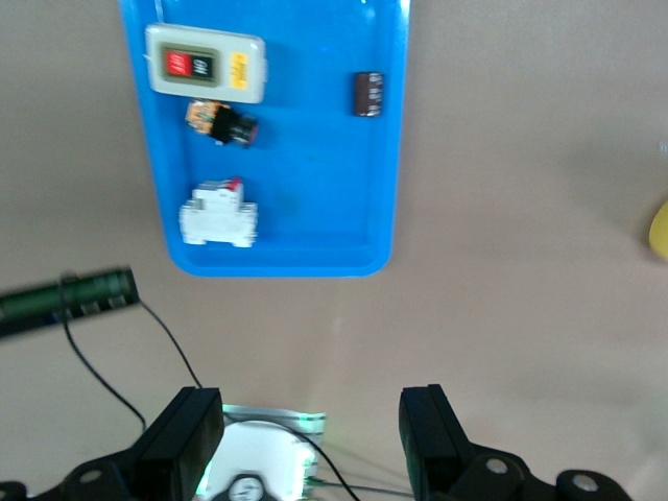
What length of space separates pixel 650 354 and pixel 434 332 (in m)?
0.345

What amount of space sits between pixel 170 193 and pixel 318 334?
0.276m

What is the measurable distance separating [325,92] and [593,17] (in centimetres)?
27.9

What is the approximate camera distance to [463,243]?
0.518 metres

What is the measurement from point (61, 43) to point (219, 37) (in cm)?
17.7

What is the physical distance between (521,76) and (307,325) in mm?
401

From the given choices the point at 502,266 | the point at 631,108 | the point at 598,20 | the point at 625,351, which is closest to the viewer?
the point at 598,20

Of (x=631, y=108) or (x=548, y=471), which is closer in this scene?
(x=631, y=108)

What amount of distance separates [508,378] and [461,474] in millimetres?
595

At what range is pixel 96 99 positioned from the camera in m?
0.426

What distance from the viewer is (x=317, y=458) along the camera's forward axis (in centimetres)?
70.1

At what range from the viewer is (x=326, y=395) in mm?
637

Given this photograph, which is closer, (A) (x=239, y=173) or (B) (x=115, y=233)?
(A) (x=239, y=173)

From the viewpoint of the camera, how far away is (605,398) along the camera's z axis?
2.163ft

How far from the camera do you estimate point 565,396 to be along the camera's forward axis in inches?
25.76

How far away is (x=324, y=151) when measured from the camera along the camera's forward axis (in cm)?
45.7

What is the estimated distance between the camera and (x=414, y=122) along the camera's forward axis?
0.446 metres

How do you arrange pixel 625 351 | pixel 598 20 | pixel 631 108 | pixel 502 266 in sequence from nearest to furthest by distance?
pixel 598 20 < pixel 631 108 < pixel 502 266 < pixel 625 351

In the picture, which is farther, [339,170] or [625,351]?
[625,351]

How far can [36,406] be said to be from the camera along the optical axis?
633mm

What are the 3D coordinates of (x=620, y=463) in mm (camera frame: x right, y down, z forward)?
(522, 385, 739)

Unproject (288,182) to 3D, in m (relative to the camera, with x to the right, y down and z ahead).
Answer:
(-0.057, -0.085, 0.473)

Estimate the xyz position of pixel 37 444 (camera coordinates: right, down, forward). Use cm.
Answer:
(-50.4, 31.8, 67.5)
